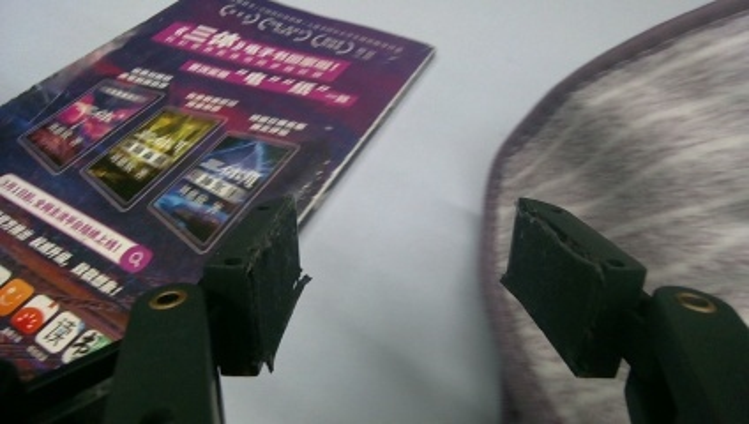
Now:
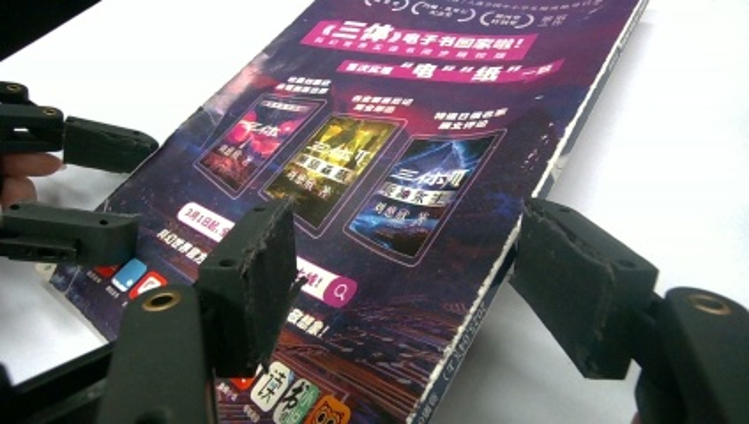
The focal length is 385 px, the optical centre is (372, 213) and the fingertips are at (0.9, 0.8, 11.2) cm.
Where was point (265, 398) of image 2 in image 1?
[53, 341]
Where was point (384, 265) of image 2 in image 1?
[177, 244]
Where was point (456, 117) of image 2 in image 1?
[266, 121]
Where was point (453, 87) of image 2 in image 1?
[272, 95]
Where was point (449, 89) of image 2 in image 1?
[268, 96]
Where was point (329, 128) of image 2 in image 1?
[160, 119]
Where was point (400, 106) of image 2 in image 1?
[225, 107]
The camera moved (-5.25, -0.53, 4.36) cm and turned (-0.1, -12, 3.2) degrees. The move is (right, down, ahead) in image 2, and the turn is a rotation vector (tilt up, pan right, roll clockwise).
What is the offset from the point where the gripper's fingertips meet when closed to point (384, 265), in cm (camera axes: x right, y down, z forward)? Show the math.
Same point in image 1: (177, 244)
Lens distortion: small
Corrected for the turn = (177, 244) rotated by (0.1, 12, -3.2) degrees = (272, 249)
Disparity in x = 272 - 384 = -112 px
Pixels from centre = 272 - 372 = -100 px
Depth = (focal length · move right - pixels from centre · move ahead) / disparity = (385 · (-5.25) - (-100) · 4.36) / (-112) = (-2021.25 - (-436)) / (-112) = -1585.25 / (-112) = 14.2 cm
Right of the camera = (x - centre x) · depth / focal length = (384 - 372) · 14.2 / 385 = 0.4 cm
Down from the camera = (y - centre y) · depth / focal length = (265 - 213) · 14.2 / 385 = 1.9 cm
From the fingertips = (right, down, depth) - fingertips = (0.4, 1.9, 14.2) - (0.9, 0.8, 11.2) = (-0.5, 1.1, 3.0) cm
Between the fingers? no
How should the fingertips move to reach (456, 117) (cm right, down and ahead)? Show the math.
Same point in image 1: (266, 121)
Lens distortion: small
Corrected for the turn = (266, 121) rotated by (0.1, 12, -3.2) degrees = (344, 127)
Disparity in x = 344 - 456 = -112 px
Pixels from centre = 344 - 372 = -28 px
Depth = (focal length · move right - pixels from centre · move ahead) / disparity = (385 · (-5.25) - (-28) · 4.36) / (-112) = (-2021.25 - (-122.08)) / (-112) = -1899.17 / (-112) = 17.0 cm
Right of the camera = (x - centre x) · depth / focal length = (456 - 372) · 17.0 / 385 = 3.7 cm
Down from the camera = (y - centre y) · depth / focal length = (117 - 213) · 17.0 / 385 = -4.2 cm
From the fingertips = (right, down, depth) - fingertips = (3.7, -4.2, 17.0) - (0.9, 0.8, 11.2) = (2.8, -5.0, 5.8) cm
Between the fingers? no
